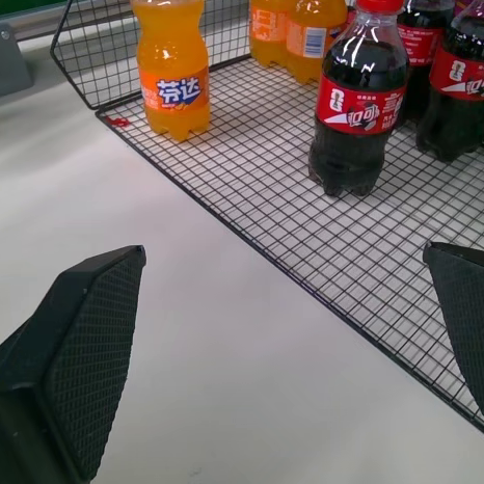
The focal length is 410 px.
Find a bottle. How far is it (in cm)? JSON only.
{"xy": [168, 10], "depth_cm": 31.5}
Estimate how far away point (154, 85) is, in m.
0.348
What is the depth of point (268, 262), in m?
0.291
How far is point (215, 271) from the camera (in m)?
0.283
